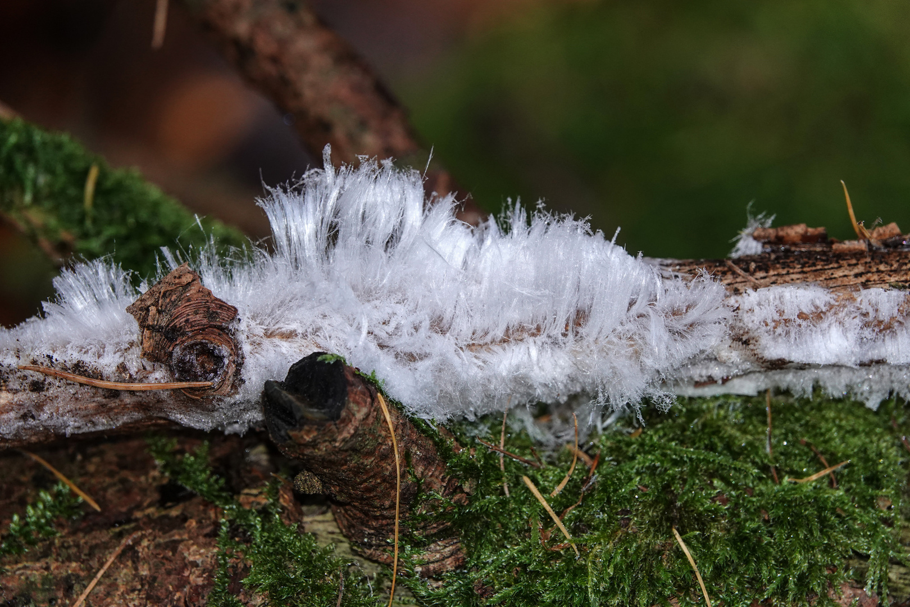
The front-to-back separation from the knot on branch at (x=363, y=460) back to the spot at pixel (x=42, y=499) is 1 inch.
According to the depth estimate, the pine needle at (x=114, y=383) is 5 inches from the camera.
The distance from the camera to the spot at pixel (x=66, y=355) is 5 inches.
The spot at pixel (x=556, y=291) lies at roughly 5 inches from the camera.
